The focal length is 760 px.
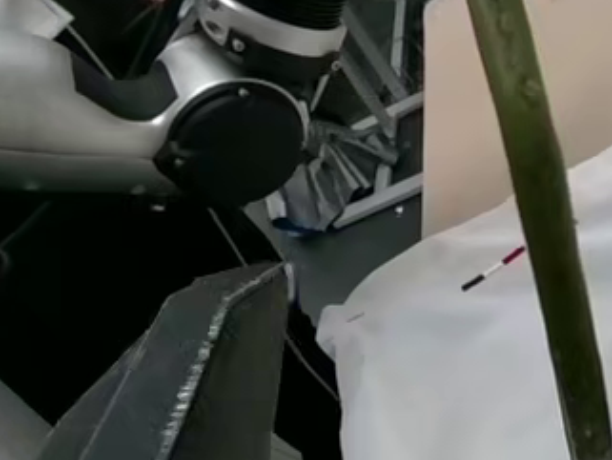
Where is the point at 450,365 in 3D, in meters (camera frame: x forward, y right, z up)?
(0.325, 0.064, -0.060)

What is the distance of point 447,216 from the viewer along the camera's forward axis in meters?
0.42

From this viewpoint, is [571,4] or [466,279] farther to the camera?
[571,4]

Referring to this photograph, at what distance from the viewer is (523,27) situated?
0.233 ft

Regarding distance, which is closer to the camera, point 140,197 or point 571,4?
point 140,197

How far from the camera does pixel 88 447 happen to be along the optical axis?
2.50 inches

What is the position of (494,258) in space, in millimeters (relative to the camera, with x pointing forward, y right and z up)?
(355, 91, -14)

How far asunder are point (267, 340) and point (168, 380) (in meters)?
0.02

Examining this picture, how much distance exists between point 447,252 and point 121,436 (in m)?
0.32

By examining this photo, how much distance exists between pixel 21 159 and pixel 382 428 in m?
0.19

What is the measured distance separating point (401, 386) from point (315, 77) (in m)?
0.15

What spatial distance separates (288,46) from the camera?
0.34 m

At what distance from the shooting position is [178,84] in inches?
14.12

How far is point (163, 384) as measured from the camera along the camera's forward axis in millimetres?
68

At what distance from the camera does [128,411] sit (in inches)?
2.59

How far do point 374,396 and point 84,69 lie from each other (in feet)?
0.64

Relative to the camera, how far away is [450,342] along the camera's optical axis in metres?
0.33

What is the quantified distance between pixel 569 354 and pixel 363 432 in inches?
9.59

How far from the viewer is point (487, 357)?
0.32 meters

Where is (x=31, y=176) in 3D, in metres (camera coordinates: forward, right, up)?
(0.348, -0.118, 0.023)
